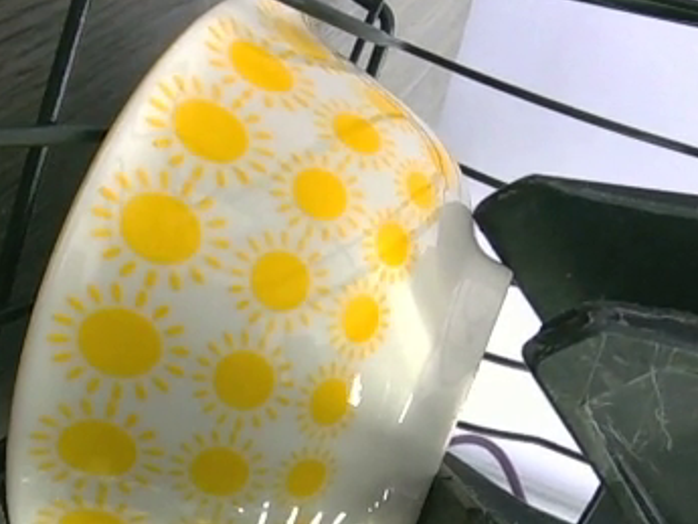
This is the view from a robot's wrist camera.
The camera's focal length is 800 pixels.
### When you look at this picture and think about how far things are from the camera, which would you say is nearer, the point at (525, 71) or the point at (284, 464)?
the point at (284, 464)

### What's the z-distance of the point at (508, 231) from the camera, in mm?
149 millimetres

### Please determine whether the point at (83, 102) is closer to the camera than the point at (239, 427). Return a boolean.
false

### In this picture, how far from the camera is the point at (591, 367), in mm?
116 millimetres

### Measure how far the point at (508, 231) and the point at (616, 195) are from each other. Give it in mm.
19 millimetres

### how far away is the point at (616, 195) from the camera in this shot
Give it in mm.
147 millimetres

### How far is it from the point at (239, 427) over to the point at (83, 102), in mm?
74 millimetres

